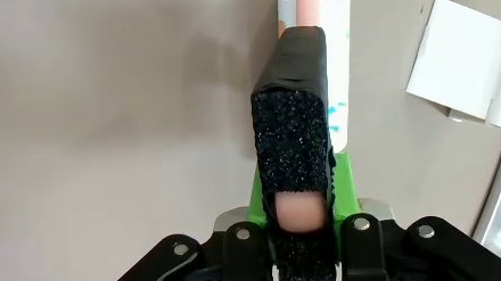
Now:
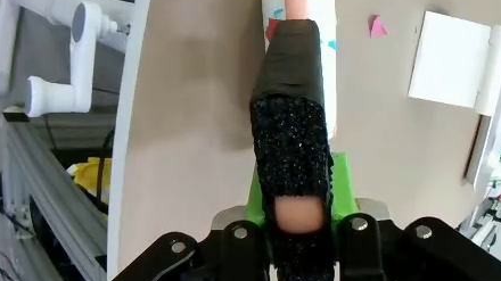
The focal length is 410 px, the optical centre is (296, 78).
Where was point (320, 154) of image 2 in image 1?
on the gripper
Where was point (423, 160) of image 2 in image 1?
[419, 196]
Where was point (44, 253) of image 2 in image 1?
out of view
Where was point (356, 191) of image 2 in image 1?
hidden
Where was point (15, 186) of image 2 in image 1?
out of view
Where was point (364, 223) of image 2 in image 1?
on the gripper
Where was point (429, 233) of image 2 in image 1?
on the gripper
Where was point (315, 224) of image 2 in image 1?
on the gripper
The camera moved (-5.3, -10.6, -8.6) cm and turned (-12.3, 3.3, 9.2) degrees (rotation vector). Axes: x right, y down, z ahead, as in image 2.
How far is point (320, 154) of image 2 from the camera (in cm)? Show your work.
Same point in image 1: it moves with the camera, so can't triangulate
Depth ≈ 10.6 cm
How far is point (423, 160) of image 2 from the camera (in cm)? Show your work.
Same point in image 1: (419, 196)
Lens distortion: too large to triangulate
Depth ≈ 58.0 cm
